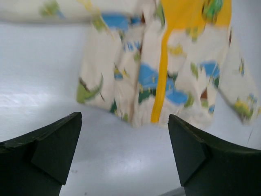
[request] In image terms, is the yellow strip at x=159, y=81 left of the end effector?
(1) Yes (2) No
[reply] 2
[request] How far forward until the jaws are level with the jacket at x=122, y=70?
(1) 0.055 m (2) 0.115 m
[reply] 2
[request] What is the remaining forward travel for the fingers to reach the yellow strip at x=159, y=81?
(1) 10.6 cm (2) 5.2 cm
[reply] 1
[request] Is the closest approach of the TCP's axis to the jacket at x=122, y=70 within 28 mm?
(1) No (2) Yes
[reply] 1
